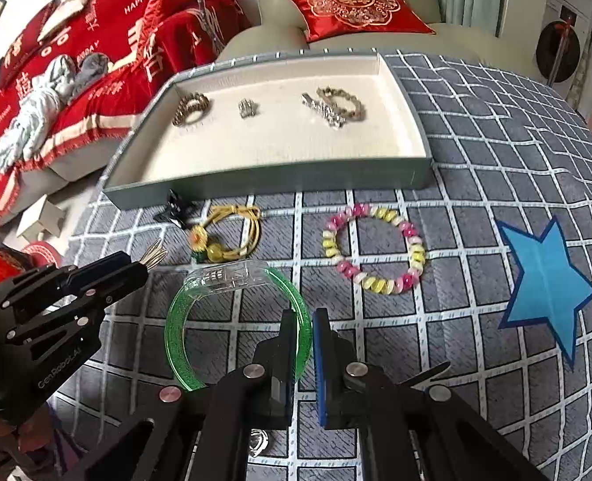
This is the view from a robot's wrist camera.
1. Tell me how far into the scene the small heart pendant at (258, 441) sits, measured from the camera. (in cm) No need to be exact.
13cm
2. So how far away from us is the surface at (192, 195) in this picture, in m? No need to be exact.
0.22m
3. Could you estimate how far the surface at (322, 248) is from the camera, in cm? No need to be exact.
19cm
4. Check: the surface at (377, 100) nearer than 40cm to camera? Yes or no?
yes
